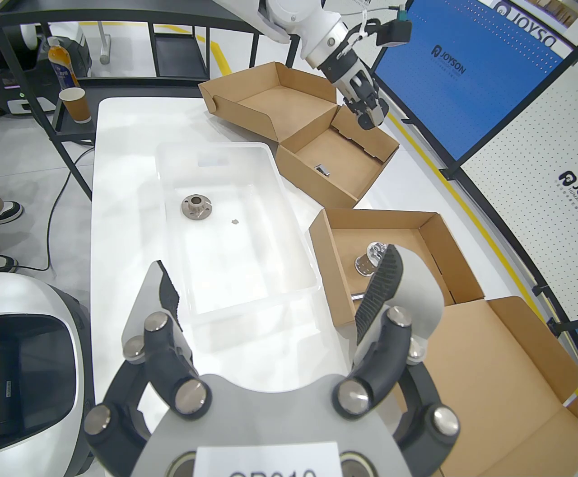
How wide should I open the fingers to get around the round flange near [197, 208] in centimetres? A rough figure will do. Number only.
5
Camera distance of the round flange near [197, 208] in centimetres? A rough figure will do. Number only.
39
